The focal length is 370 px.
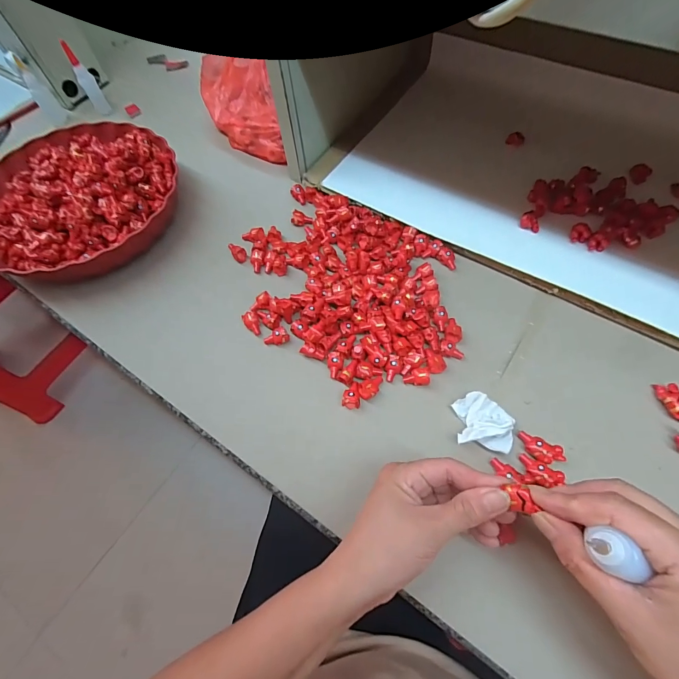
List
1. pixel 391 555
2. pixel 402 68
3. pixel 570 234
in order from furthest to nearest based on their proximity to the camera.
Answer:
pixel 402 68
pixel 570 234
pixel 391 555

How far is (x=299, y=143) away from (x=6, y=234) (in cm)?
36.6

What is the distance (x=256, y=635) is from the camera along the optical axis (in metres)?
0.24

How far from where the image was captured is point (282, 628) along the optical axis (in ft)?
0.78

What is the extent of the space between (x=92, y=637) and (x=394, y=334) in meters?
0.90

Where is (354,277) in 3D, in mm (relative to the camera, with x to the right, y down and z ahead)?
(17, -68, 399)

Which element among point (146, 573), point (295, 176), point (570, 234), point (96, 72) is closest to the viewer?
point (570, 234)

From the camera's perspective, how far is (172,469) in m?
0.90

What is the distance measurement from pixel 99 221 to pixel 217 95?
26.3 cm

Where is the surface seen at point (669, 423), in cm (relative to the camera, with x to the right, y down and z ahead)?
(28.9, 7.3, 32.1)

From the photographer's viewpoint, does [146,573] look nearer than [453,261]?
No

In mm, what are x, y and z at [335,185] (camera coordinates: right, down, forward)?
(-5, -193, 460)

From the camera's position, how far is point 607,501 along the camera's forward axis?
0.665 feet

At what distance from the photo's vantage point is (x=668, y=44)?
7.98 inches

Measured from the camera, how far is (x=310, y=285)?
39.4 centimetres

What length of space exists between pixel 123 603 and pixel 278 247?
0.86m

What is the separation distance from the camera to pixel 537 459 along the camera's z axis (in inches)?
12.02

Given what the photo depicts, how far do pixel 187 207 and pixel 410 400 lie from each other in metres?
0.40

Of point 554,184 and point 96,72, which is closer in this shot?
point 554,184

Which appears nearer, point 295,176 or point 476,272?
point 476,272

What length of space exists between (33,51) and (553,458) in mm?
879

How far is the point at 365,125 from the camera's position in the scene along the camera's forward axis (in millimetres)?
534

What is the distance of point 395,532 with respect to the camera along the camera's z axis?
234mm
